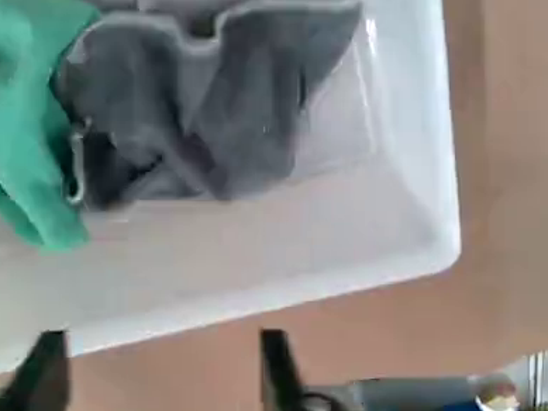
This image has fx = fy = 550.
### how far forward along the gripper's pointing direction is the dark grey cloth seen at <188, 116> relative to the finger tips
About 6.3 in.

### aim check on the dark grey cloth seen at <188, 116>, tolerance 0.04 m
nope

